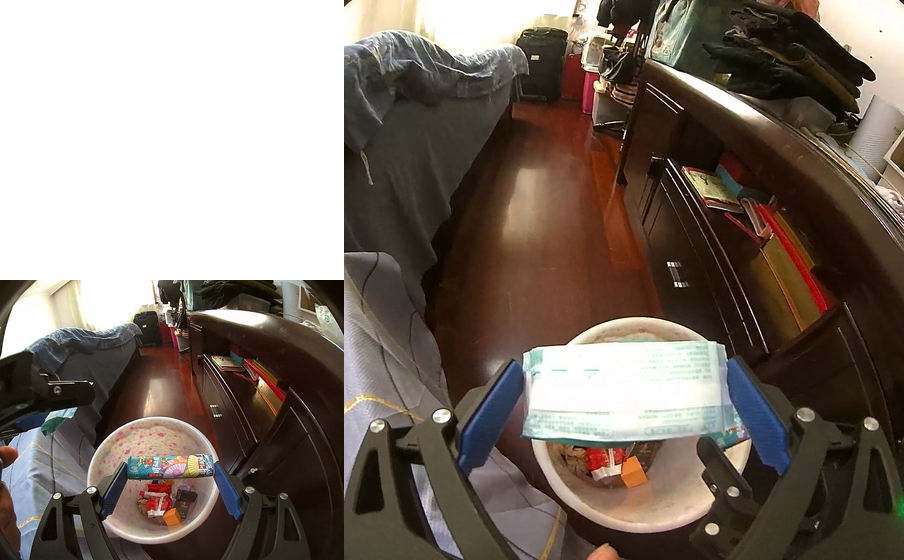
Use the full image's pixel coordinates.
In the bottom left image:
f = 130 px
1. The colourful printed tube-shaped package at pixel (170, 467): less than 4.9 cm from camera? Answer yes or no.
No
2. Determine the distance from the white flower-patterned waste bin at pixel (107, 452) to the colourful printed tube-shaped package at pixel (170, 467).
It comes to 0.18 m.
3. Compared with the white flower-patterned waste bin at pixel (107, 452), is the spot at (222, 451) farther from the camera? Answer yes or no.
Yes
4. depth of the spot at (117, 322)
Approximately 1.91 m.
